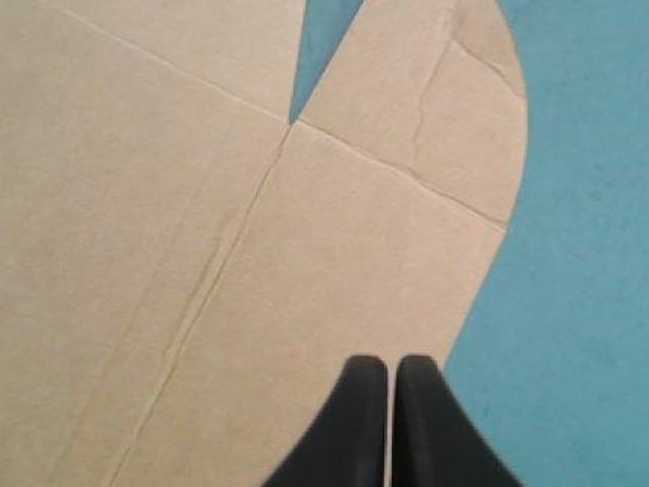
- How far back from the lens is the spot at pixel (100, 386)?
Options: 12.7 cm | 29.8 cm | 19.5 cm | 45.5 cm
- 29.8 cm
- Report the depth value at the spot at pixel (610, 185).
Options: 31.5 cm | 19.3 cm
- 31.5 cm
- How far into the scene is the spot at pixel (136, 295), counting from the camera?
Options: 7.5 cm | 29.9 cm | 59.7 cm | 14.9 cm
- 29.9 cm
